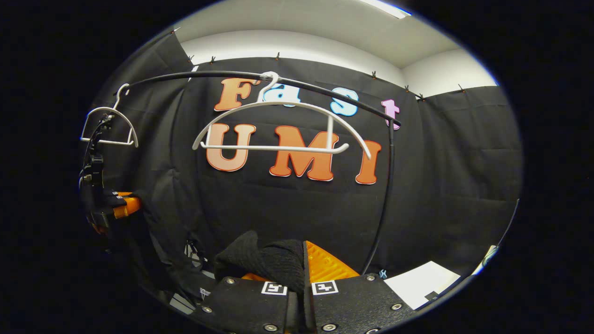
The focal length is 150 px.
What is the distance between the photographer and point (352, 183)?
2.933 ft

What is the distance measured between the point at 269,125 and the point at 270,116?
0.213 ft

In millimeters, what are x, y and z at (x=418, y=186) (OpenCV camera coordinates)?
(1031, 178, 956)

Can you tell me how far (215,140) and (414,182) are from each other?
59.33 inches

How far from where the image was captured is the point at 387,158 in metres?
0.930

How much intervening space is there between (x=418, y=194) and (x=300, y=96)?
1.283m

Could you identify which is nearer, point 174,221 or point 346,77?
point 174,221

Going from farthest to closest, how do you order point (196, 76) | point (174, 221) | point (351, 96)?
point (351, 96) → point (174, 221) → point (196, 76)

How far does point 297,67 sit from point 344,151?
81.4cm

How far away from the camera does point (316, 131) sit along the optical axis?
2.967 ft

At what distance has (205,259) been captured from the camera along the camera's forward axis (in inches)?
30.31

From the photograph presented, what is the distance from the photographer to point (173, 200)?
2.337 feet

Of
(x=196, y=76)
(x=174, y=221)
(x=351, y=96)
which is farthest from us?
(x=351, y=96)

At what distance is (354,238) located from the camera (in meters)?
0.868

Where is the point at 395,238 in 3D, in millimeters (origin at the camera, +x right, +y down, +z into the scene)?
(805, 649, 897)

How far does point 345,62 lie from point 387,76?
0.658 meters

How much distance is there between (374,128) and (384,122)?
0.133 meters

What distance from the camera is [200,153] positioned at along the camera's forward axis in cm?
80.4

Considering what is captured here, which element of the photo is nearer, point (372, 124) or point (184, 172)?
point (184, 172)

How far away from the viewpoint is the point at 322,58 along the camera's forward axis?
3.713 feet

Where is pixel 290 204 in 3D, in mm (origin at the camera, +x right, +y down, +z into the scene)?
(-39, 254, 863)

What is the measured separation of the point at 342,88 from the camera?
932mm
